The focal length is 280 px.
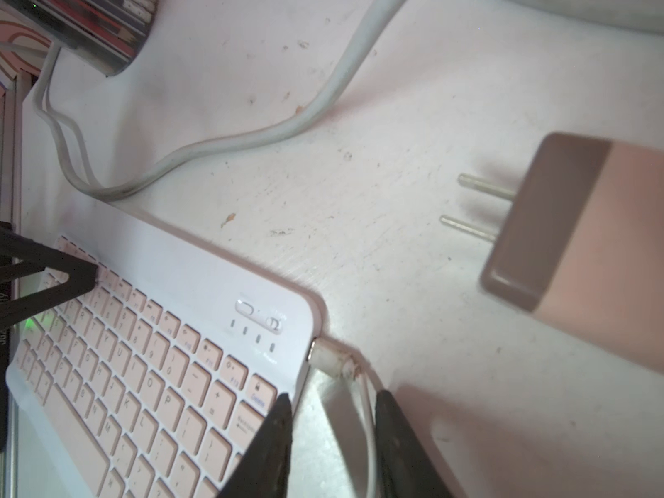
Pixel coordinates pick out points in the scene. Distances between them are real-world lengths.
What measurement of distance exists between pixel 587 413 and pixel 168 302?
0.582 feet

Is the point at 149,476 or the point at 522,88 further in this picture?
the point at 149,476

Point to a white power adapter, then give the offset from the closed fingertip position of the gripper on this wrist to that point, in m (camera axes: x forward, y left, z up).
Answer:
(598, 258), offset (-0.036, -0.055, 0.049)

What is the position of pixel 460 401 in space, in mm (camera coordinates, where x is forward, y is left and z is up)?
(87, -41, -45)

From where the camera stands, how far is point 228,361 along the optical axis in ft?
0.418

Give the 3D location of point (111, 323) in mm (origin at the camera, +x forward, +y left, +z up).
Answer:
(175, 137, -43)

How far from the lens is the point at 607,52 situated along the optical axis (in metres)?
0.083

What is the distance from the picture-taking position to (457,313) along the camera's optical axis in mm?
91

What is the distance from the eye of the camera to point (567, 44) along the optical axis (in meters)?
0.088

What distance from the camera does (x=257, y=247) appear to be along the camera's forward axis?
5.22 inches

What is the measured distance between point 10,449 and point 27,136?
11.51 inches

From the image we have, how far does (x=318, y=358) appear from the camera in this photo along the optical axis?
0.105m

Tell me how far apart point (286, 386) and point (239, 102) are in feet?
0.455

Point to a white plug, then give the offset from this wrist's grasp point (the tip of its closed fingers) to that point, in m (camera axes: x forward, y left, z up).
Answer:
(330, 358), offset (0.007, 0.003, 0.013)

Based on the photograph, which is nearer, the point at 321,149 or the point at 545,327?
the point at 545,327

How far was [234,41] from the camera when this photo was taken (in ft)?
0.552

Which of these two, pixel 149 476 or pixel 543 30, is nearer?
pixel 543 30

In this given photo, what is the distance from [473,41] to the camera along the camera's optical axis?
10.2 cm

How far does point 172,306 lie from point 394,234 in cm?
12.4
